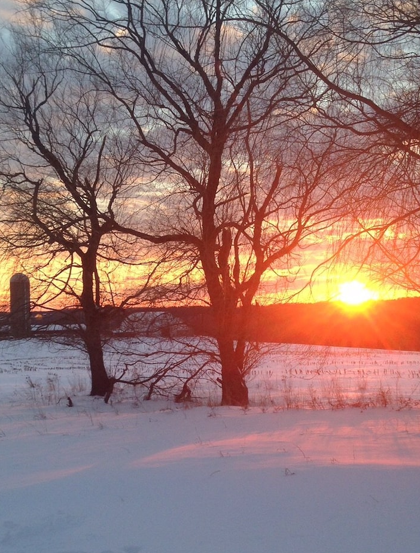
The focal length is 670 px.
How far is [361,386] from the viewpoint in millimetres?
18629

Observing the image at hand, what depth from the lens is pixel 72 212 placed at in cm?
1527

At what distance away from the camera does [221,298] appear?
1364 cm

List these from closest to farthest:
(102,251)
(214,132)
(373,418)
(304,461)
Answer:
(304,461), (373,418), (214,132), (102,251)

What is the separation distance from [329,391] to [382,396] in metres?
4.19

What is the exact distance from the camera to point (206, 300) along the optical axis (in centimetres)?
1419

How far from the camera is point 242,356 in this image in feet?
47.5

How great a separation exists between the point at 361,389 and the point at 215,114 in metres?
8.15

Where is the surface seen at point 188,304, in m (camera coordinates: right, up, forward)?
(-0.47, -0.61, 14.09)

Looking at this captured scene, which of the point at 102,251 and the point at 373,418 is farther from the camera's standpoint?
the point at 102,251

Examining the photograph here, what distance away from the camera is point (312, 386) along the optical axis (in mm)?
19472

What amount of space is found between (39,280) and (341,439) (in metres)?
8.82

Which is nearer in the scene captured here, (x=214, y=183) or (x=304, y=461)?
(x=304, y=461)

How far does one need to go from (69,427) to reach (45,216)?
5.52 meters

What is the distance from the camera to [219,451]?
7729mm

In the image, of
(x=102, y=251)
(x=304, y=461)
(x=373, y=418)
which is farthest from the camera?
(x=102, y=251)

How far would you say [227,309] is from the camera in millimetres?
13763

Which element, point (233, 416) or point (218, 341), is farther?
point (218, 341)

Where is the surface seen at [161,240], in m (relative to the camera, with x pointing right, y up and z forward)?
(-1.02, 0.72, 14.04)

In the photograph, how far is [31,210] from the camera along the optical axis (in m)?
14.7

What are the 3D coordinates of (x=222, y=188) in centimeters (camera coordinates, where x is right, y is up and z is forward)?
(25, 178, 1394)

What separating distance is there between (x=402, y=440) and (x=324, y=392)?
9.06 m

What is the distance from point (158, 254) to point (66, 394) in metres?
5.72
